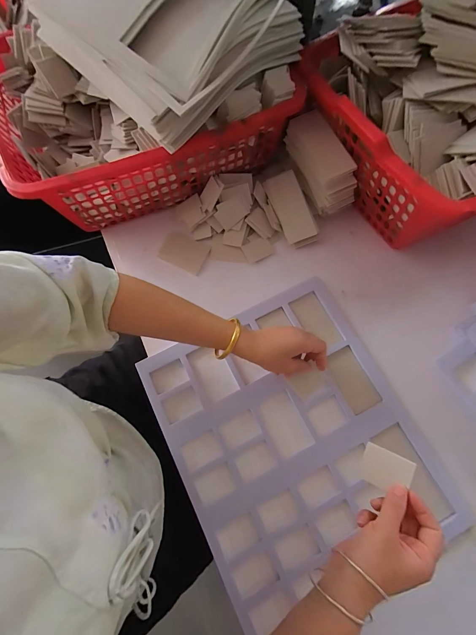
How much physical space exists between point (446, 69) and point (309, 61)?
0.21 metres

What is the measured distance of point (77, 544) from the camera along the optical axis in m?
0.20

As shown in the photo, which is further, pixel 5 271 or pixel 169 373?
pixel 169 373

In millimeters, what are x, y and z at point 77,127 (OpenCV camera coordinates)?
(-281, -334, 516)

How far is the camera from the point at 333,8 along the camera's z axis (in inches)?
26.45

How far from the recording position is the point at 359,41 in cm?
44.9

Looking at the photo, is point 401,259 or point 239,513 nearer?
point 239,513

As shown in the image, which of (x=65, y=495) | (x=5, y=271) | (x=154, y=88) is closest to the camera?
(x=65, y=495)

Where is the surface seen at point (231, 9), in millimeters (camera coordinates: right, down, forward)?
(-9, -398, 379)

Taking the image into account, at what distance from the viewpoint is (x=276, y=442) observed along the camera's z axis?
1.460ft

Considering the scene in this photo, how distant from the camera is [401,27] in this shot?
0.45 metres

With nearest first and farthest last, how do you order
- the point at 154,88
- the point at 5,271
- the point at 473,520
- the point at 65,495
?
the point at 65,495
the point at 5,271
the point at 154,88
the point at 473,520

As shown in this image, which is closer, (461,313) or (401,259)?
(461,313)

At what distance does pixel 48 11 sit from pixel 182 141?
0.859 feet

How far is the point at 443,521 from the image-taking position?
16.43 inches

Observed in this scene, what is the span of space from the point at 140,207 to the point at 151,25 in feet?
0.80

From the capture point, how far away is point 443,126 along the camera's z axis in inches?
17.49

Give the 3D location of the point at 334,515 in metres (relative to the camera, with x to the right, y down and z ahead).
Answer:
(0.137, 0.281, 0.417)

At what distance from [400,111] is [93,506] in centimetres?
62.0

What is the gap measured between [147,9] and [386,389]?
2.073 ft

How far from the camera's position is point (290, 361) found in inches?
16.20

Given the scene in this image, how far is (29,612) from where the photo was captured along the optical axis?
0.16m

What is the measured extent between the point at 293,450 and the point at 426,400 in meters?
0.22
